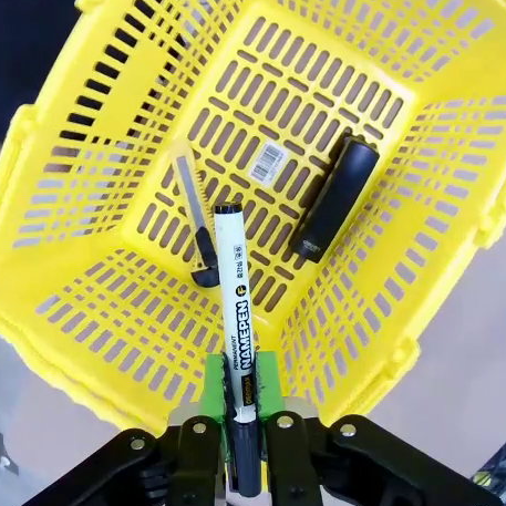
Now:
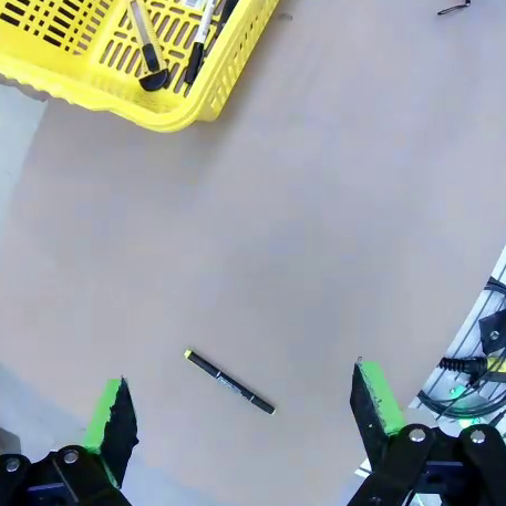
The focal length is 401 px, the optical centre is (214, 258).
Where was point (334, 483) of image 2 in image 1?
out of view
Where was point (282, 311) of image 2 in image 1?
hidden
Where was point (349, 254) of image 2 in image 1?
hidden
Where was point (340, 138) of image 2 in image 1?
hidden
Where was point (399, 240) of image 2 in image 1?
[426, 435]
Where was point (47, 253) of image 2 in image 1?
[81, 407]
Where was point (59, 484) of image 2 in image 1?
on the gripper
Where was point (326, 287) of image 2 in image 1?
hidden
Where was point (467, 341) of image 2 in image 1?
hidden
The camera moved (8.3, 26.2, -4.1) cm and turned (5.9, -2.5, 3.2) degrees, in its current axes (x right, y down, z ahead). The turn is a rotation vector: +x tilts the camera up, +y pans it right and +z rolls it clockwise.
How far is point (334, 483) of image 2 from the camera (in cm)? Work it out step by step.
Match in image 1: out of view, so can't triangulate
Depth ≈ 47.1 cm
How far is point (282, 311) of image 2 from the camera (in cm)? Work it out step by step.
Match in image 1: hidden, so can't triangulate
Depth ≈ 45.4 cm
